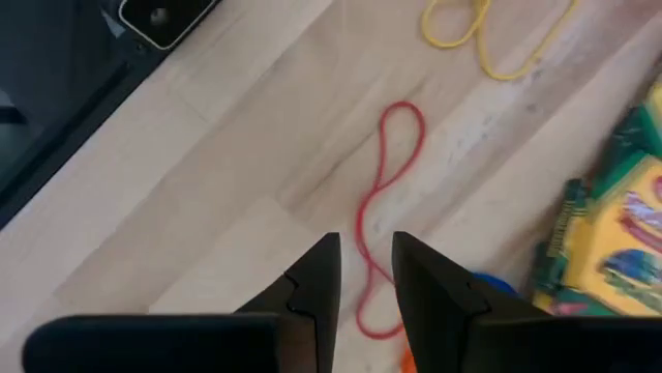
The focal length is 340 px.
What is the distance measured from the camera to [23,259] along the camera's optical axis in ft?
0.632

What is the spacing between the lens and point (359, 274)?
0.205 metres

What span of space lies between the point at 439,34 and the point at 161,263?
0.211 meters

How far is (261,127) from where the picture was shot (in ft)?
0.631

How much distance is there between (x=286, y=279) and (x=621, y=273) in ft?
0.642

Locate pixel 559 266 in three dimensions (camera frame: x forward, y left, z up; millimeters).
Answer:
(186, -127, -44)

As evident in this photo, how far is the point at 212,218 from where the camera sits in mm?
196

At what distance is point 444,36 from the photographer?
0.193 metres

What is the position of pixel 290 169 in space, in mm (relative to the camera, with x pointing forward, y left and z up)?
(196, 25, 11)

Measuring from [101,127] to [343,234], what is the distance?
0.498 feet

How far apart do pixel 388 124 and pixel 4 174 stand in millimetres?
220

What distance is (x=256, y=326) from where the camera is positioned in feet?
0.112

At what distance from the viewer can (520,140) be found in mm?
202

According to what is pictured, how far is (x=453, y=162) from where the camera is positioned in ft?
0.660
